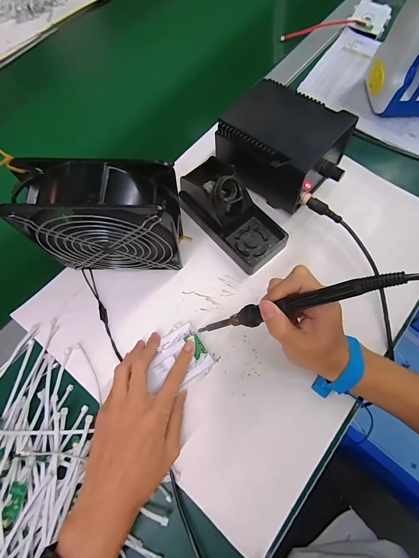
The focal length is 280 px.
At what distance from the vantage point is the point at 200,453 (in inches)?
11.91

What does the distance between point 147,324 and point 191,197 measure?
180mm

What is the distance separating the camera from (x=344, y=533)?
385mm

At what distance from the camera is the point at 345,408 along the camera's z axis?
1.024 ft

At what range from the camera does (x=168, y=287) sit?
1.213 feet

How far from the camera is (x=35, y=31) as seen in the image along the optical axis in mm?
532

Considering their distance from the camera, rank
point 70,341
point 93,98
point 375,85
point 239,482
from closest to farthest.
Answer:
point 239,482
point 70,341
point 375,85
point 93,98

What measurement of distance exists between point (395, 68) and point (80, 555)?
0.655m

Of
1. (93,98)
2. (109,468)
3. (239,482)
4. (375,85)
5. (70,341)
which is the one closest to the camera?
(109,468)

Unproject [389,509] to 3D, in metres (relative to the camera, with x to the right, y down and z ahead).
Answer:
(0.440, 0.566, 0.683)

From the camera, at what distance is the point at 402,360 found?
73.6 cm

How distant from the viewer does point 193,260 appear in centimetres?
37.9

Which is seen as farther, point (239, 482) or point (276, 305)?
point (239, 482)

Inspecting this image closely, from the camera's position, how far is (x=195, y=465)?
0.298 metres

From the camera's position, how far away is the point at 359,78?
1.536ft

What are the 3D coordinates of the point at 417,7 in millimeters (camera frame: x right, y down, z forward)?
(254, -331, 339)

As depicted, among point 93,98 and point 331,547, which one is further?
point 93,98

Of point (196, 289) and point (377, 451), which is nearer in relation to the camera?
point (196, 289)

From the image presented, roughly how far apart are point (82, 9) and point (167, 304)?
0.630 metres

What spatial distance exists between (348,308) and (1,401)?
43.9 cm

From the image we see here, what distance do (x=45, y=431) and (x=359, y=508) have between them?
2.653 feet

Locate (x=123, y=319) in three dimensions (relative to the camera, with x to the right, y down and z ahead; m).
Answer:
(-0.110, 0.052, 0.355)

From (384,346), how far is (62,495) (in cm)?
38.6
